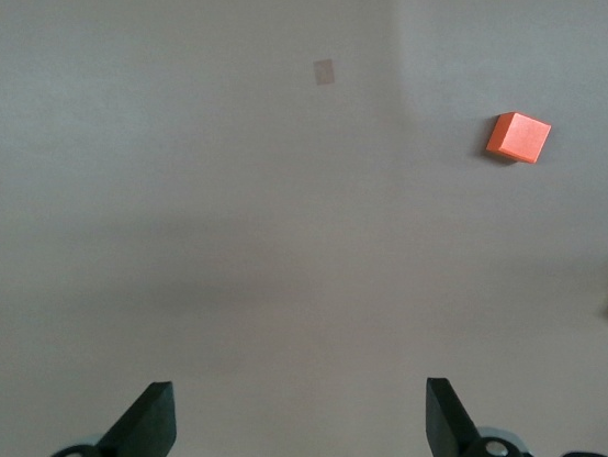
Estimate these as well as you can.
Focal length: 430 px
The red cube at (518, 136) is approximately 0.06 m in width.
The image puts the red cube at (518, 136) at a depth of 0.51 m.
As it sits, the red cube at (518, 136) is 0.04 m tall.
